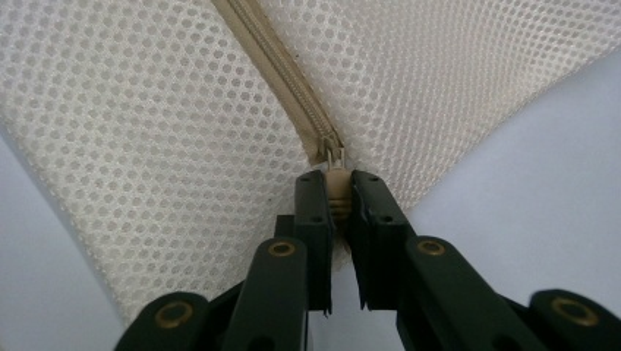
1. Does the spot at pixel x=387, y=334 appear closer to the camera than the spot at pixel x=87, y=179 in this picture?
no
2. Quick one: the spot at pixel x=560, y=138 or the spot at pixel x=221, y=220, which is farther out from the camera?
The spot at pixel x=560, y=138 is farther.
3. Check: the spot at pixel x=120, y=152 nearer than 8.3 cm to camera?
no
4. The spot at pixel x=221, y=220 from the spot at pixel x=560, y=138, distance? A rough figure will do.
Roughly 18 cm in a straight line.
